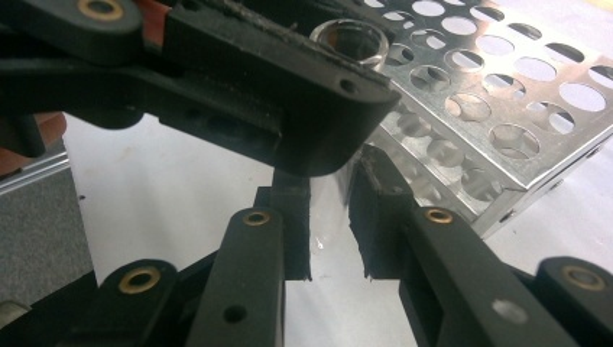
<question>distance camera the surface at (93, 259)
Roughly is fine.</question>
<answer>~18 centimeters.</answer>
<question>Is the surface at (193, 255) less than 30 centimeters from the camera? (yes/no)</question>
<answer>Yes.</answer>
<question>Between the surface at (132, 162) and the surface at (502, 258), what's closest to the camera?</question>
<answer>The surface at (502, 258).</answer>
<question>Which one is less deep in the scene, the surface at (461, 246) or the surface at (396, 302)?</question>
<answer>The surface at (461, 246).</answer>
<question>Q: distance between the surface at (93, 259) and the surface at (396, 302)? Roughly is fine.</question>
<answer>~17 centimeters.</answer>
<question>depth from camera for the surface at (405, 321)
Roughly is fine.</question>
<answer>~15 centimeters.</answer>
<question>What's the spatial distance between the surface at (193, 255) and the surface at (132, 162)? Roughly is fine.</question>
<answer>~9 centimeters.</answer>
